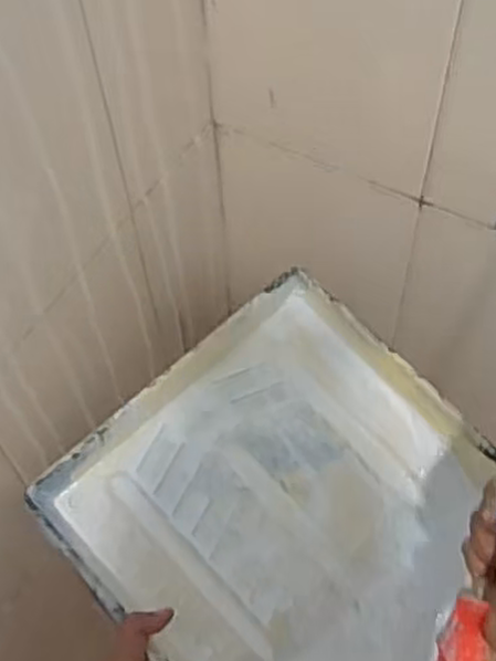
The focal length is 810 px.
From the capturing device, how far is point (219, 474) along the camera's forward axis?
2.150 feet

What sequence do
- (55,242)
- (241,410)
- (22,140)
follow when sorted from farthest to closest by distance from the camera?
1. (241,410)
2. (55,242)
3. (22,140)

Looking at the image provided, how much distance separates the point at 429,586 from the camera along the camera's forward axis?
627 millimetres

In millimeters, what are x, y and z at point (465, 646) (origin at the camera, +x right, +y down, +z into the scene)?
(131, 191, 465)

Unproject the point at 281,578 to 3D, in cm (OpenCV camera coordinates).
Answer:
(2.6, 19.3, 61.6)

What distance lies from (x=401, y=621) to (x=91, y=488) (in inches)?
10.54

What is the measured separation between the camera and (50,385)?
655mm

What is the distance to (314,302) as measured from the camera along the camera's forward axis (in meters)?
0.69

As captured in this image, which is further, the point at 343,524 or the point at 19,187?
the point at 343,524

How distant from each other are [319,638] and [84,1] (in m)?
0.47

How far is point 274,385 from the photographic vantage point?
0.68 metres

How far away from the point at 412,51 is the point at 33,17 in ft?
0.97

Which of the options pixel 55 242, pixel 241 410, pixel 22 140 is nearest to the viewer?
pixel 22 140

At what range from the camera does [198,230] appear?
31.15 inches

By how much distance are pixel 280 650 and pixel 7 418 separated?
267 mm

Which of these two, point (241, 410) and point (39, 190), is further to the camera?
point (241, 410)

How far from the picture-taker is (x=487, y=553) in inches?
17.73

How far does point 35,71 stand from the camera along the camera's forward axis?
20.32 inches

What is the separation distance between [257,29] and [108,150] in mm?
160

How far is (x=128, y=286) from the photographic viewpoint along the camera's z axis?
2.354 feet

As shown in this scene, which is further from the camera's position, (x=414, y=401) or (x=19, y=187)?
(x=414, y=401)

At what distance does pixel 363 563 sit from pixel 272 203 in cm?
39.8

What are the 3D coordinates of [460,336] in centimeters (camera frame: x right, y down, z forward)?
(20.5, 0.7, 76.7)
